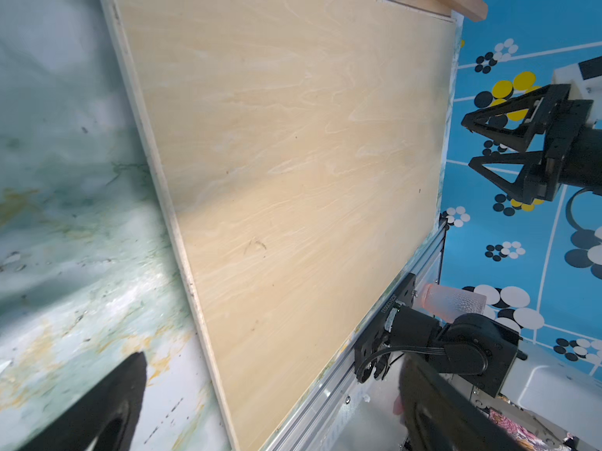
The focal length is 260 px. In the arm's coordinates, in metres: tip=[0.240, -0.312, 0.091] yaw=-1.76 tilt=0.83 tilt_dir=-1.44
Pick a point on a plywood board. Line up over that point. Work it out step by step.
Plywood board: at (290, 99)
Spot straight below the gripper: (172, 295)
Gap right in the image: about 0.087 m
Gap up in the image: about 0.103 m
Image right, in the arm's axes = (cos(yaw), sin(yaw)) = (cos(-1.76), sin(-1.76)) = (-0.188, -0.982)
Image up, in the arm's axes = (-sin(yaw), cos(yaw)) = (0.982, -0.188)
Move = gap right * image right + gap up * image up = 0.087 * (-0.188, -0.982) + 0.103 * (0.982, -0.188) = (0.085, -0.105) m
Goal = tip + move = (0.240, -0.312) + (0.085, -0.105) = (0.325, -0.417) m
Distance to move = sqrt(0.085^2 + (-0.105)^2) = 0.135 m
Already lined up (within 0.02 m)? 0.135 >= 0.02, so no
